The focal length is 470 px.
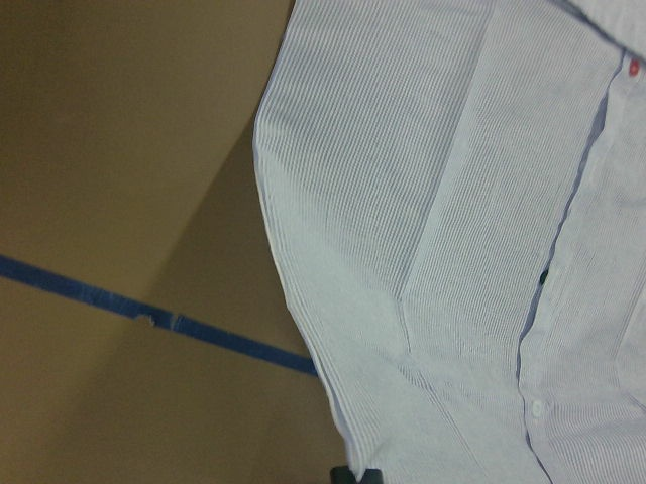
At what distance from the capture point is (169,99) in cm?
24.7

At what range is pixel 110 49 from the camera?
0.763 feet

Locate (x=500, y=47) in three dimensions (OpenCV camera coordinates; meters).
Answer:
(0.120, -0.133, 0.317)

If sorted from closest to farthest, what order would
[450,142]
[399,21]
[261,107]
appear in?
[261,107], [399,21], [450,142]

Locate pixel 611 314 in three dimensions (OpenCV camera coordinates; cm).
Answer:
(24.9, 6.0, 40.6)

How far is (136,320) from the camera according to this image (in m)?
0.256

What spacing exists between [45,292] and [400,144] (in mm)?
218

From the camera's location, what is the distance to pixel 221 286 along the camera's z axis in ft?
0.887

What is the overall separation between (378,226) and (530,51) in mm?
167

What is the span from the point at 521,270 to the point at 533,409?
0.109 meters

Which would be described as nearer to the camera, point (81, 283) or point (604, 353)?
point (81, 283)

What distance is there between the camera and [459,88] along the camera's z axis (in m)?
0.310

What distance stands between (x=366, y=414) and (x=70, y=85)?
20.7 centimetres

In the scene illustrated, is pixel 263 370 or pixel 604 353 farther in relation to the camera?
pixel 604 353

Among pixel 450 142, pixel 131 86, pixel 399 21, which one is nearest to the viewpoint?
pixel 131 86

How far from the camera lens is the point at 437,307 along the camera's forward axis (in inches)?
12.92

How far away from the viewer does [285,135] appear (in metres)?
0.271

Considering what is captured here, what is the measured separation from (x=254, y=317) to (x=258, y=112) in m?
0.119

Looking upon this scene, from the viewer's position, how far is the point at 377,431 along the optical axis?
0.186 m

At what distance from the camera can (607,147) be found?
1.227ft

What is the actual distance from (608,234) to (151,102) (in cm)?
36.6

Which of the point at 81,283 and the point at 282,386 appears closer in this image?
the point at 81,283

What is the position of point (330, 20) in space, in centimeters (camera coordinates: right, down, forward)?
(0.4, -12.9, 27.1)
